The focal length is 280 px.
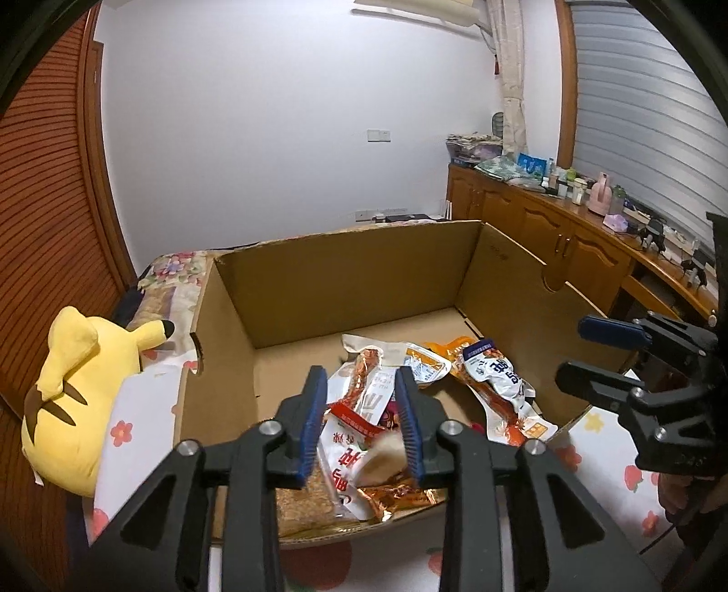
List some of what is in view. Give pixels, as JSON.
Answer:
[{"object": "snack packets", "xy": [359, 410]}]

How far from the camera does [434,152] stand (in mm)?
1858

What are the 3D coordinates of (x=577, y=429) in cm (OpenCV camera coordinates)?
(22.9, 13.4, 20.7)

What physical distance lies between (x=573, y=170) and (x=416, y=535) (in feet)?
6.499

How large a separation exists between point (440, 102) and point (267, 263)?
209.0cm

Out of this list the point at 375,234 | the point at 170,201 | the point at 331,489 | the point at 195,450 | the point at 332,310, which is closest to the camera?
the point at 195,450

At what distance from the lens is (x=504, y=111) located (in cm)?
143.3

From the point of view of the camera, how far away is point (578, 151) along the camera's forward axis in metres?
1.193

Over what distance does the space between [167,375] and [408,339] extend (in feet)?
0.974

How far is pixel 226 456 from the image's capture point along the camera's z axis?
6.7 centimetres

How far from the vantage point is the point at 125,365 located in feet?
1.324

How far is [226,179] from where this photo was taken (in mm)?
1562

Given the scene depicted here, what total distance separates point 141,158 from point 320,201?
1.358 meters

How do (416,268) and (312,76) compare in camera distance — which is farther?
(312,76)

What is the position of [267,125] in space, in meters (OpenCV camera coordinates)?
(-0.596, -1.121, 1.443)

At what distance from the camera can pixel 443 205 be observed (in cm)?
216.2

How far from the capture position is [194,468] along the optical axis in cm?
5.6

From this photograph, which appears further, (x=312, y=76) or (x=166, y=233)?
(x=166, y=233)
